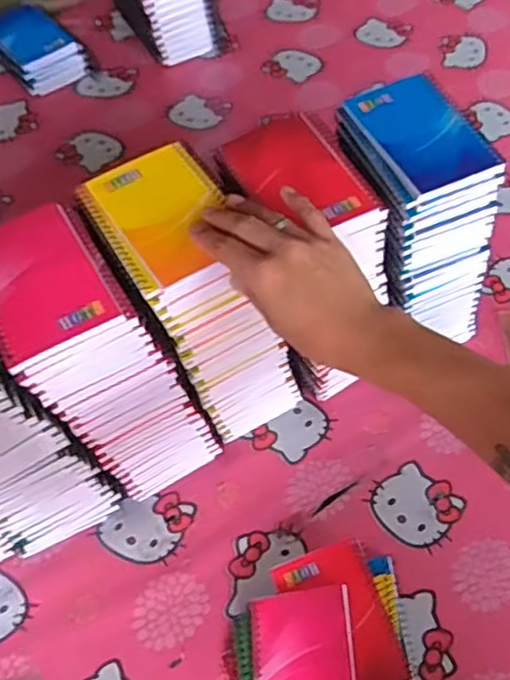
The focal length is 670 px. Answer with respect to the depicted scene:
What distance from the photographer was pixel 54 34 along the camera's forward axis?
111.7 centimetres

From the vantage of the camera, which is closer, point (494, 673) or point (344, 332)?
point (344, 332)

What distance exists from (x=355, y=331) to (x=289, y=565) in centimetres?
25.8

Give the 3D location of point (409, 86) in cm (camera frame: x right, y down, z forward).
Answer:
(13.6, -21.4, 57.2)

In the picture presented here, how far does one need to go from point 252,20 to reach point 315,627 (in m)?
0.956

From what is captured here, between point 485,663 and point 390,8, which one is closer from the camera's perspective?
point 485,663

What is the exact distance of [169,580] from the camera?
0.629 m

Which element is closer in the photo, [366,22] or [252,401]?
[252,401]

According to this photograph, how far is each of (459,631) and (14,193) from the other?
2.537 feet

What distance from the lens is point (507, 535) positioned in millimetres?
587

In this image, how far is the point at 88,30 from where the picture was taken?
3.924ft

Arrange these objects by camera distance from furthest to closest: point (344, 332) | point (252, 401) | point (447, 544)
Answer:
point (252, 401)
point (447, 544)
point (344, 332)

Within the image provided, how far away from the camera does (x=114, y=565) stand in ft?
2.117

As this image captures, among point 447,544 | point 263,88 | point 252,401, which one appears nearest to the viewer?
point 447,544

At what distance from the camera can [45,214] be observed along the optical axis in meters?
0.570

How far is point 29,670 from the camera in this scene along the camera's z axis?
607 millimetres

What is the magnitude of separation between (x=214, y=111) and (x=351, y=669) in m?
0.780

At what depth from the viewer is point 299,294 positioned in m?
0.441

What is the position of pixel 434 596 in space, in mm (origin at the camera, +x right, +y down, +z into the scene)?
(162, 233, 570)

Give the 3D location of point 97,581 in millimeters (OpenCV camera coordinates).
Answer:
(-137, 225, 640)

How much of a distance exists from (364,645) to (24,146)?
817mm

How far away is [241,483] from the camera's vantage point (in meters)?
0.668

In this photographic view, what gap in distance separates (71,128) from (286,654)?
79.2 cm
